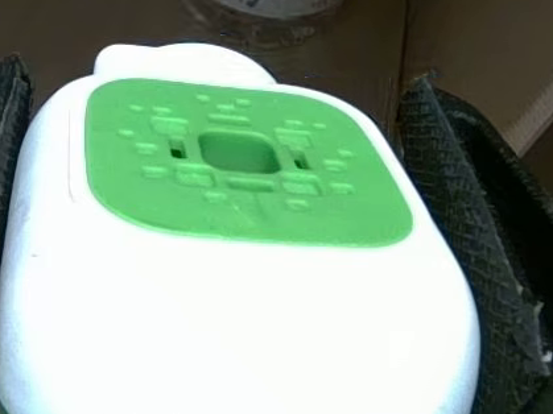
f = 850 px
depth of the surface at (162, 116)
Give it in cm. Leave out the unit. 9.1
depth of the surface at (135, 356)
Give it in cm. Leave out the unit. 7.1
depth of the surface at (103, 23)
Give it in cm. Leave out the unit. 32.1
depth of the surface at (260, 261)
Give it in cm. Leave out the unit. 7.8
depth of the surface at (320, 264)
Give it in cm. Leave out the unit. 8.0
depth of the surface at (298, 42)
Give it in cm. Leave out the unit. 33.8
